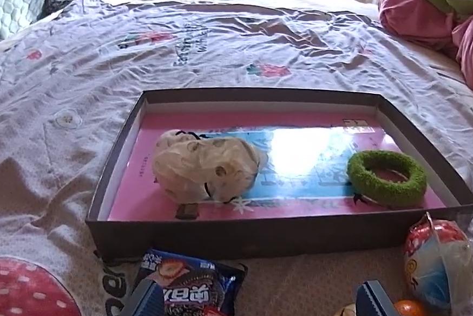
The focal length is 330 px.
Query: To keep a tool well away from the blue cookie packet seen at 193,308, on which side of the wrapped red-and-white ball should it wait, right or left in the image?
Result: Right.
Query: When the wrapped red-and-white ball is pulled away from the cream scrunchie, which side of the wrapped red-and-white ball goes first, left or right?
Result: Right.
